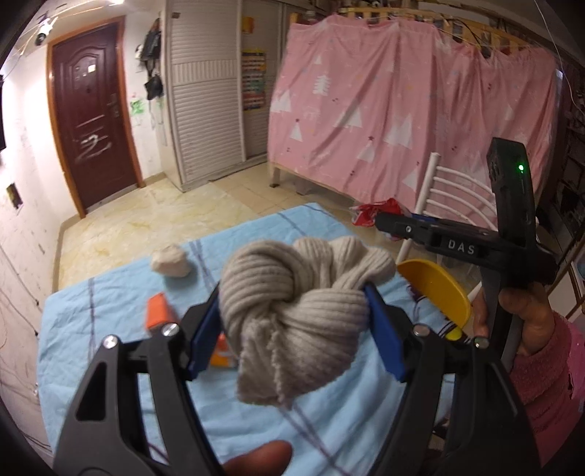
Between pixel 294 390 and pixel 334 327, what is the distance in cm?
3.2

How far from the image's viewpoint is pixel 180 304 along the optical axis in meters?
0.252

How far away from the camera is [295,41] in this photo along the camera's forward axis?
1.323 m

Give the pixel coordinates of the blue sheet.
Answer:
[109, 329]

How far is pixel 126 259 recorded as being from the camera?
4.200 feet

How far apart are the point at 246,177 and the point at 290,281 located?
89.32 inches

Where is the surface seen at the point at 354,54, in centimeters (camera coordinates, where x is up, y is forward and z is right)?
(118.2, 113.1, 39.2)

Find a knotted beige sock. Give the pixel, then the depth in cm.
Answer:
[292,308], 9.3 cm

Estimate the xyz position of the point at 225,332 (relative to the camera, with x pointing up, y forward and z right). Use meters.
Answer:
(-0.042, 0.084, -0.030)

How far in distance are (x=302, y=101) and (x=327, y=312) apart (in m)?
1.724

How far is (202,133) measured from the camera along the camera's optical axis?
184.9cm

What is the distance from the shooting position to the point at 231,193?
198.2 centimetres

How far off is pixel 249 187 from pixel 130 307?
192.3 centimetres

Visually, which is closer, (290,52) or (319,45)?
(319,45)

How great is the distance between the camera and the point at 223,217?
5.583 feet

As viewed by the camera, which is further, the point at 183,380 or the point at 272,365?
the point at 272,365

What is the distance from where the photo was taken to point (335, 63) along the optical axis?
123.5cm

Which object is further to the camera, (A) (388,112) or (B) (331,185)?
(B) (331,185)

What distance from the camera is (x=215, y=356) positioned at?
0.189 m
